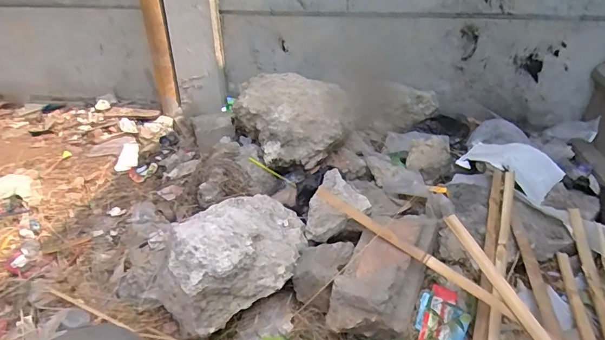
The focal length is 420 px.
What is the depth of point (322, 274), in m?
0.903
